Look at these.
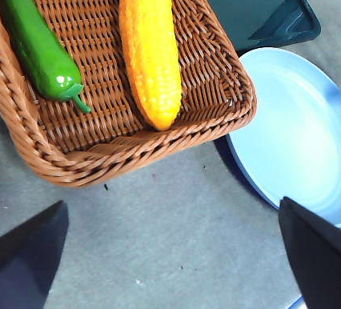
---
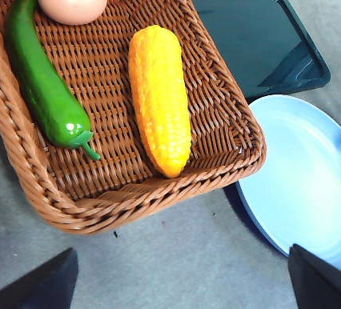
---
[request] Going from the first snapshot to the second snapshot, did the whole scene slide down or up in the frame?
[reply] down
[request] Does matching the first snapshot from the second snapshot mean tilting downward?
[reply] yes
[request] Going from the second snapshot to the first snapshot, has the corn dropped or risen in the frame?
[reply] risen
